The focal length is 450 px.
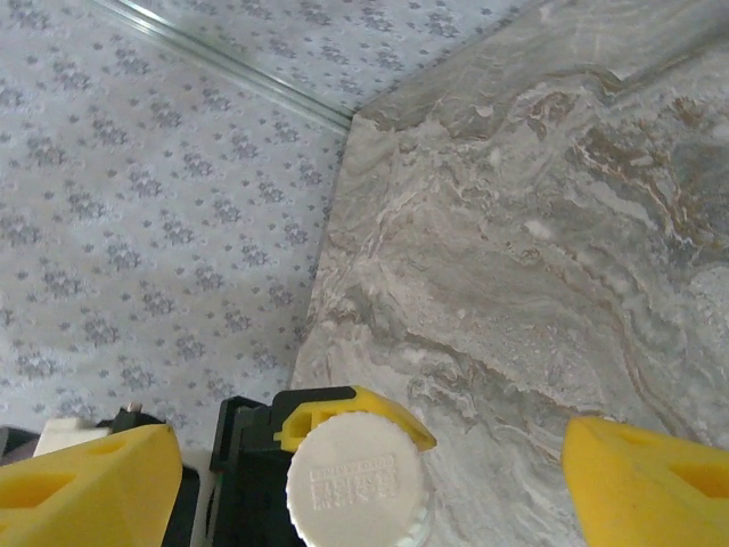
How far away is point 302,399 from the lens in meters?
0.198

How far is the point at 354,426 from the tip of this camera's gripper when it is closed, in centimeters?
4.4

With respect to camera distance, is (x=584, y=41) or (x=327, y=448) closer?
(x=327, y=448)

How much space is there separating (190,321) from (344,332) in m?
0.264

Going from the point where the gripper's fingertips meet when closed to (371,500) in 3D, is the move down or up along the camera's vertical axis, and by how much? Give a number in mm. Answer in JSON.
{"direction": "down", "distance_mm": 28}

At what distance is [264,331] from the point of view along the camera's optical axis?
785 millimetres

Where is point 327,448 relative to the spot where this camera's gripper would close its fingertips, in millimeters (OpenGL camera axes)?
(-13, -17, -40)

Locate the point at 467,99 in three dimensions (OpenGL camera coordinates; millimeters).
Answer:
(124, 213, -541)

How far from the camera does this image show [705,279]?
0.936ft

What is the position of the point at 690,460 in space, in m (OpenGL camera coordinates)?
(0.052, -0.030, -0.070)

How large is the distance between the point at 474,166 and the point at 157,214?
1.602 feet

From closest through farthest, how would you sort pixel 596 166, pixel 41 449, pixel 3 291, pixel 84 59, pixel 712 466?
pixel 712 466, pixel 41 449, pixel 596 166, pixel 3 291, pixel 84 59

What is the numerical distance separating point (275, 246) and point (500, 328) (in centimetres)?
49.0

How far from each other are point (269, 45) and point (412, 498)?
733mm

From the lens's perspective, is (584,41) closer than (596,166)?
No

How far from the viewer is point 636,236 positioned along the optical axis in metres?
0.330

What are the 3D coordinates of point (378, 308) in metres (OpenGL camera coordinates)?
(0.017, -0.045, -0.587)

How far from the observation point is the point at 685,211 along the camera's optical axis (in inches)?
12.04

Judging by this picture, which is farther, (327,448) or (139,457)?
(327,448)

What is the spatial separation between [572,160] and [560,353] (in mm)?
172

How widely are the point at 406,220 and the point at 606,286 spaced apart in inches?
11.41

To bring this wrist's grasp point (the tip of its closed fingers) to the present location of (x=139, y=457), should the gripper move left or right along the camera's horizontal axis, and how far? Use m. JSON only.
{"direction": "left", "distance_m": 0.042}

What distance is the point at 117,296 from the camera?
663 millimetres

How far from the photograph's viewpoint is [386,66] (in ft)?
2.242

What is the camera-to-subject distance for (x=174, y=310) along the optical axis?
0.706 meters

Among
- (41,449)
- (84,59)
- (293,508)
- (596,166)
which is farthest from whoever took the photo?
(84,59)

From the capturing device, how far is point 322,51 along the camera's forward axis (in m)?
0.682
